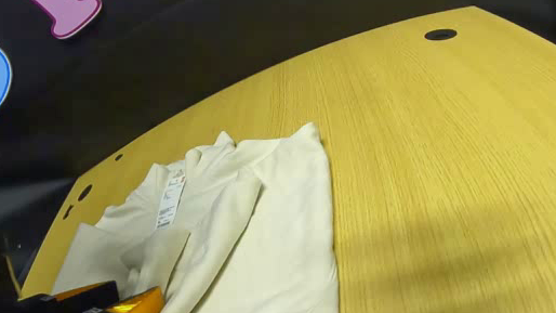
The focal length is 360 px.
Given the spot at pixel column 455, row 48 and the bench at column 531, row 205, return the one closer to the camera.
the bench at column 531, row 205

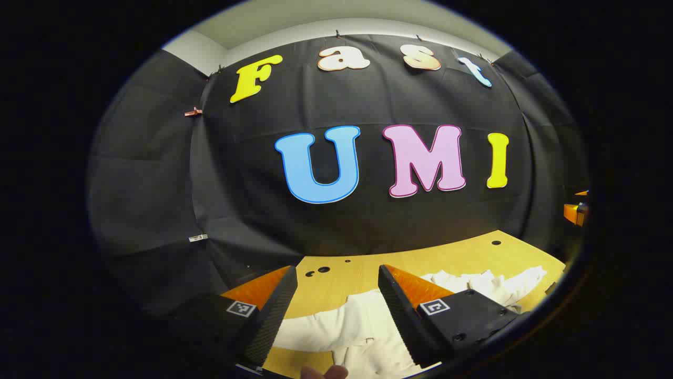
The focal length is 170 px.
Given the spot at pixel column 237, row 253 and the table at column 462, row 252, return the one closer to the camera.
the table at column 462, row 252

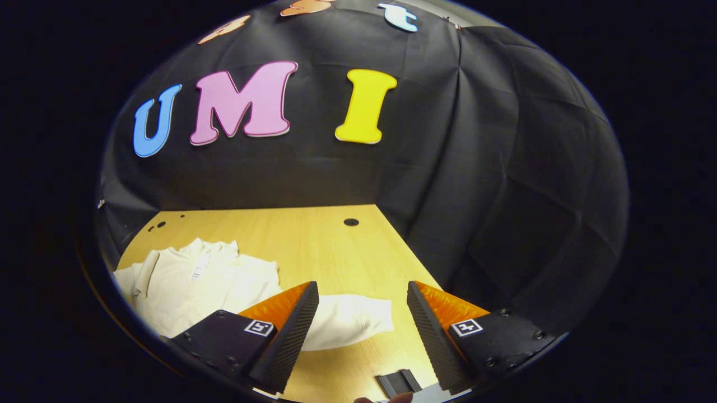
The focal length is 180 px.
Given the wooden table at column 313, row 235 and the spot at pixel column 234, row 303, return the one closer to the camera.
the spot at pixel column 234, row 303

